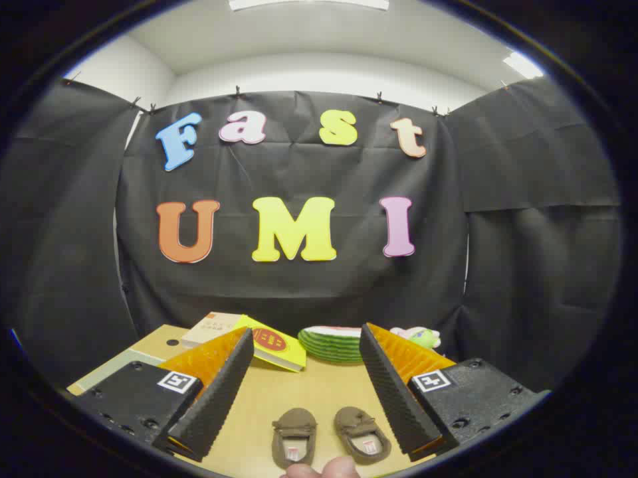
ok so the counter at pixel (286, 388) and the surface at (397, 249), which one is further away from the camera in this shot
surface at (397, 249)
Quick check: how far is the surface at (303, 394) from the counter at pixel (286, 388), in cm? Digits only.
5.4
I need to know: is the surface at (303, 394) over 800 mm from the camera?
No.
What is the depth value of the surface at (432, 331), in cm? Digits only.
58.5
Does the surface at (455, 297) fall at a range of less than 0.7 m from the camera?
No.
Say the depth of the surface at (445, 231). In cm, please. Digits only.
91.8
